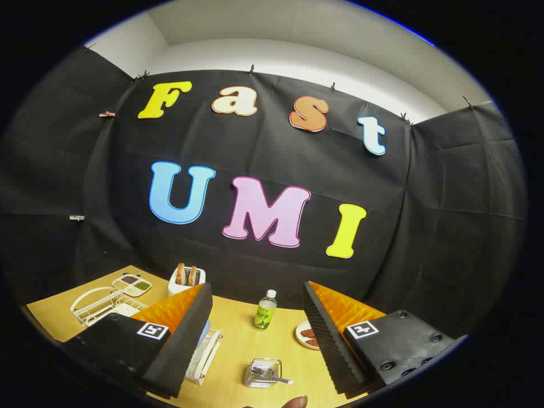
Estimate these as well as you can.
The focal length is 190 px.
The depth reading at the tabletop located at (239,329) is 50.3 centimeters.
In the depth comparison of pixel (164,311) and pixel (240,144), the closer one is pixel (164,311).
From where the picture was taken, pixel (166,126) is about 77.2 centimeters away.
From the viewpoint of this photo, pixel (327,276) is 83.3 centimeters away.
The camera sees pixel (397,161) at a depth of 89.2 centimeters.
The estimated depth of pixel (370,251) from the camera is 86.7 centimeters.
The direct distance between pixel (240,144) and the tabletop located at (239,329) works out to 87.4 centimeters.
